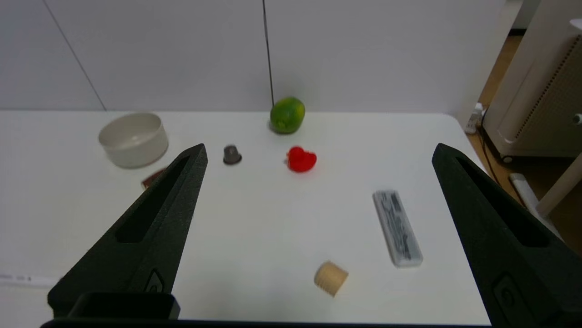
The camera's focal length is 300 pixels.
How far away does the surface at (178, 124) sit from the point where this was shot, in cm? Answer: 66.4 centimetres, roughly.
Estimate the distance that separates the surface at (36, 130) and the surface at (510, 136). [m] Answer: Close to 1.858 metres.
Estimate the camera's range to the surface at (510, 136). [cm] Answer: The camera is 147.4 centimetres from the surface at (510, 136).
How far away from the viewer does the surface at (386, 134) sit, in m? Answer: 0.614 metres, roughly.
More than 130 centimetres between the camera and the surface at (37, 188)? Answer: No
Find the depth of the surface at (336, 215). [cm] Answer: 46.2 centimetres, roughly.
